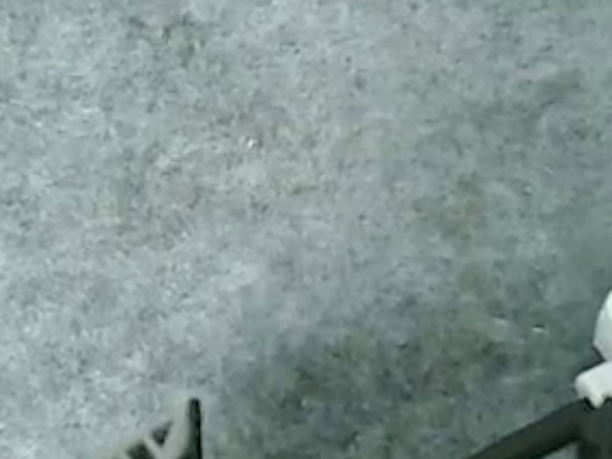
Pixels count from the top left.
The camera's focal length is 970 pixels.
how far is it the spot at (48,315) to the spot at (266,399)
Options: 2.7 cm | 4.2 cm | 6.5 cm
4.2 cm
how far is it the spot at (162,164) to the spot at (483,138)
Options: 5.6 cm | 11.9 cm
5.6 cm
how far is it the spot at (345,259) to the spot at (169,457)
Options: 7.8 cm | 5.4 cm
5.4 cm
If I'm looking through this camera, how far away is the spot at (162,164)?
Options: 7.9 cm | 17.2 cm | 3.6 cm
17.2 cm
